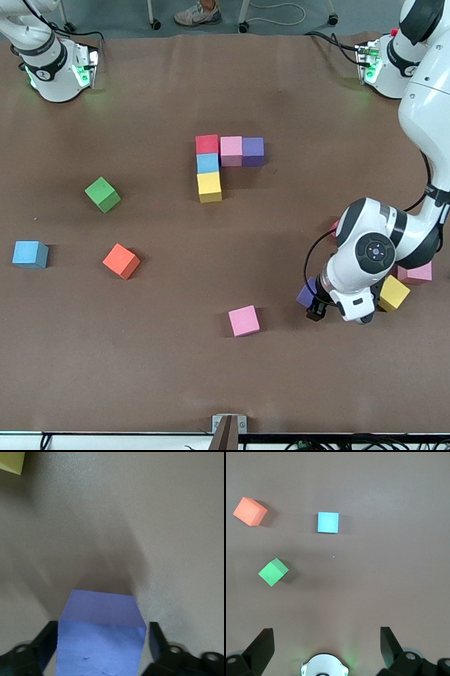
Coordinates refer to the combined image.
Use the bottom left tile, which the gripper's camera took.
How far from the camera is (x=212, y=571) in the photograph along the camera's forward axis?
0.178m

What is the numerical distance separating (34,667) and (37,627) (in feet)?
0.338

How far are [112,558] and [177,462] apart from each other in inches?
3.98

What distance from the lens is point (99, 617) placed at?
0.423 ft

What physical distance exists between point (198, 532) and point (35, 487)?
15.1 centimetres

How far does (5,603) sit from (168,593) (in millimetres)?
159

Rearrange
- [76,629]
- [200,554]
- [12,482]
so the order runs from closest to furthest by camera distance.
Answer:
[76,629] → [12,482] → [200,554]

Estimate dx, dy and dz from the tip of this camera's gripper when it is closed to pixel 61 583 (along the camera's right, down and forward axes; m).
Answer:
(-0.041, -0.046, 0.009)

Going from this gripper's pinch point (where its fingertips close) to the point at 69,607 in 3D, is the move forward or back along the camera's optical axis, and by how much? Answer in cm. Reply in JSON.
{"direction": "back", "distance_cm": 2.6}

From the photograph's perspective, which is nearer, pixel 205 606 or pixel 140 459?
pixel 140 459

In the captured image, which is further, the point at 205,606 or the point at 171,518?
the point at 205,606

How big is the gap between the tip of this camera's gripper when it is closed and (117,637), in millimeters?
47

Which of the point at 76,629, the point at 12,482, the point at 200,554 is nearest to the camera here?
the point at 76,629

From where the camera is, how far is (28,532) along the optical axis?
0.161m

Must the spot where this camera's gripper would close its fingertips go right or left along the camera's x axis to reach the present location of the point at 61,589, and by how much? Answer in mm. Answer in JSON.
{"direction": "left", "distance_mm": 41}

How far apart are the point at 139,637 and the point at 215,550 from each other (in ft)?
0.381

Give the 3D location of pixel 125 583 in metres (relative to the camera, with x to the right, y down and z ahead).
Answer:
(0.013, 0.019, 0.176)

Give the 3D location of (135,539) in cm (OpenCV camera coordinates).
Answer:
(2.2, -2.3, 16.8)

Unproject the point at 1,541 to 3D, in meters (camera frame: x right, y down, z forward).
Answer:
(-0.098, -0.020, 0.162)

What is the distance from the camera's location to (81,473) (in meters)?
0.154

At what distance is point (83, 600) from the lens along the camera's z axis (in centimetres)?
15.5

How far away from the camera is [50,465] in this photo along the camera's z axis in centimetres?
15.1

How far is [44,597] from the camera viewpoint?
17.4cm

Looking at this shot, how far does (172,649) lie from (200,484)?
0.141 metres

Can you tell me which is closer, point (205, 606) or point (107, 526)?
point (107, 526)

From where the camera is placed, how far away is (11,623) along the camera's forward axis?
0.585ft

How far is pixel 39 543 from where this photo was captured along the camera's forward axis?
0.537 ft
